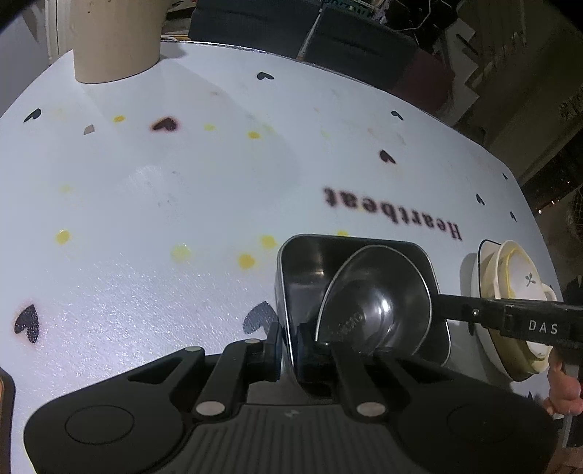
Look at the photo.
Q: Distance of the point at (396,307) from the lens?
a) 2.6 in
b) 4.4 in
c) 7.6 in
A: c) 7.6 in
Q: Which one is closer up, the point at (286,98) or the point at (151,370)?
a) the point at (286,98)
b) the point at (151,370)
A: b) the point at (151,370)
Q: camera to the point at (405,222) distance pls
a) 5.5 in
b) 11.6 in
A: b) 11.6 in
Q: What depth does the camera see the point at (269,131) at?
a) 3.7 in
b) 7.7 in
c) 11.1 in
d) 5.3 in
A: c) 11.1 in
Q: Give the depth of the point at (121,122) relative to the camera.
a) 4.2 in
b) 6.1 in
c) 8.8 in
A: c) 8.8 in
